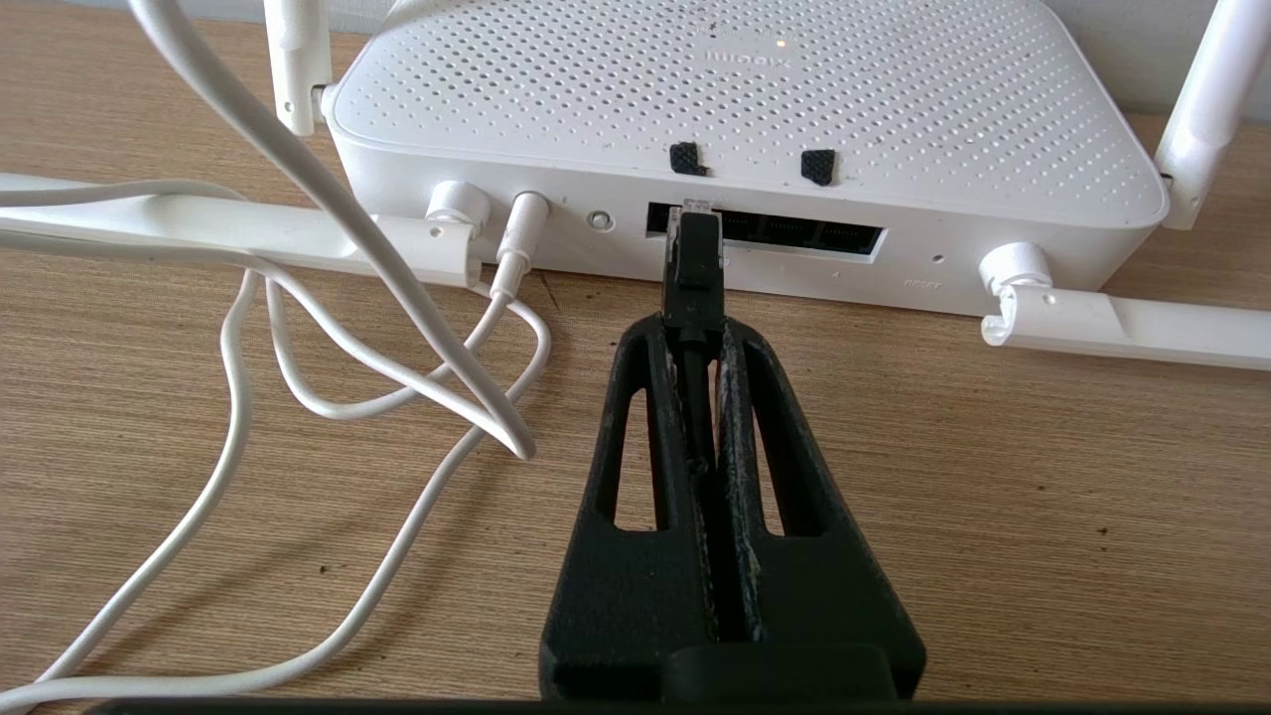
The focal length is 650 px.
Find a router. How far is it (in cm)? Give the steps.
Pixel: (509, 95)
Opposite edges: (340, 157), (1149, 157)
Size in pixels = 1149 - 340 = 809 px
True size: about 19.0 cm
Distance = focal length * true size / size in pixels = 650 * 19.0 / 809 = 15.3 cm
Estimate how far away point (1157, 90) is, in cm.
23.7
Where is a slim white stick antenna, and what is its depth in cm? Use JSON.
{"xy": [298, 31], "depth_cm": 15.7}
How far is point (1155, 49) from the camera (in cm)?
22.7
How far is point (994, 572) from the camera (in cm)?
12.5
